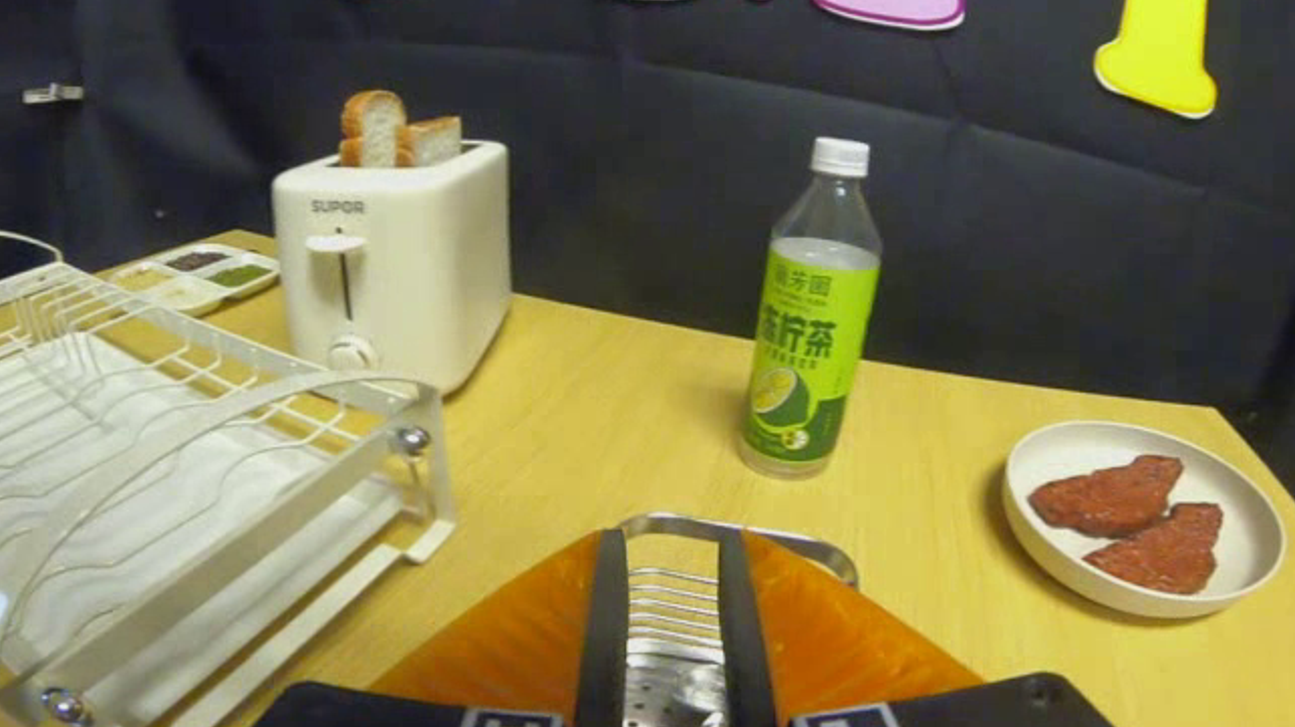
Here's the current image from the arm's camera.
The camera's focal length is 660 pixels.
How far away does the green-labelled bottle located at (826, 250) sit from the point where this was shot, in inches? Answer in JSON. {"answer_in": 12.9}
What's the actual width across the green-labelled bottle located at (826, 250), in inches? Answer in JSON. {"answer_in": 2.3}
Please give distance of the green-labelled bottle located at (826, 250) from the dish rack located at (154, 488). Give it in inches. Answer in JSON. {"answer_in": 15.7}
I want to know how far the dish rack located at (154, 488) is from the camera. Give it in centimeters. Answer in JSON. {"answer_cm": 25.9}
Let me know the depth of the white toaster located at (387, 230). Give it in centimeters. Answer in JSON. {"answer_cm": 34.5}
